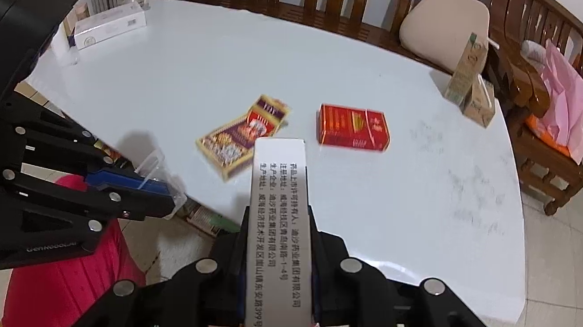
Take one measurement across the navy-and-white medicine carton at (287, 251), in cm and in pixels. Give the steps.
Physical span: about 2.0 cm
Opposite edges: (246, 251), (311, 252)
Span in pixels = sqrt((311 - 246)^2 + (252 - 251)^2) = 65 px
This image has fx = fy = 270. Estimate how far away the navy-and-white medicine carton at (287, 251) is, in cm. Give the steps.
Distance from the camera = focal length * physical span / span in pixels = 270 * 2.0 / 65 = 8.3 cm
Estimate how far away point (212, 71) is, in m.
0.432
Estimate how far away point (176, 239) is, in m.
0.746
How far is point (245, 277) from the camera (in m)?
0.075
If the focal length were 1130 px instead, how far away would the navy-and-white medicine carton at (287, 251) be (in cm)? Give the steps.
Distance from the camera = focal length * physical span / span in pixels = 1130 * 2.0 / 65 = 34.8 cm
